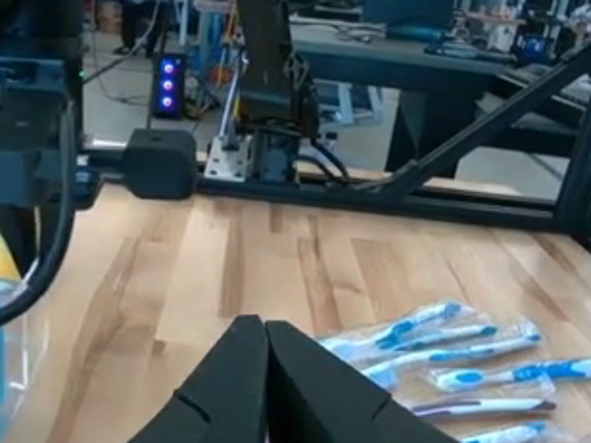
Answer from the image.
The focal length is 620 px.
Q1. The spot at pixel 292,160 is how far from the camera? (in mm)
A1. 758 mm.

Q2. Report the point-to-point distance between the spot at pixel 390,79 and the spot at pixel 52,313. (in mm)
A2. 889 mm.

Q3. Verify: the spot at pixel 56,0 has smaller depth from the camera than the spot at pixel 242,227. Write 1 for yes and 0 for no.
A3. 1

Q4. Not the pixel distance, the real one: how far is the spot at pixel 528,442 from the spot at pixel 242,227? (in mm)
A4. 352 mm.

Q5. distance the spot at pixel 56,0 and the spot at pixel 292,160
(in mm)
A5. 480 mm.

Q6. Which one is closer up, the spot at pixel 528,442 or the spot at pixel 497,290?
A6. The spot at pixel 528,442.

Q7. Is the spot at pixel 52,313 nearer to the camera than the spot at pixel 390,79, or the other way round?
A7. The spot at pixel 52,313.

